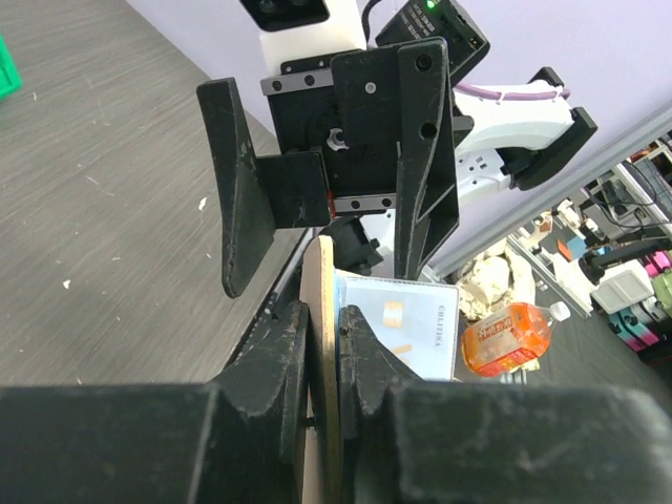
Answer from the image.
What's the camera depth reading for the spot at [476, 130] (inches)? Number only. 16.3
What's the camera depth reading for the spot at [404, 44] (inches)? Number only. 8.9
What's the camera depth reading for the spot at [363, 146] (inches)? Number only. 10.7
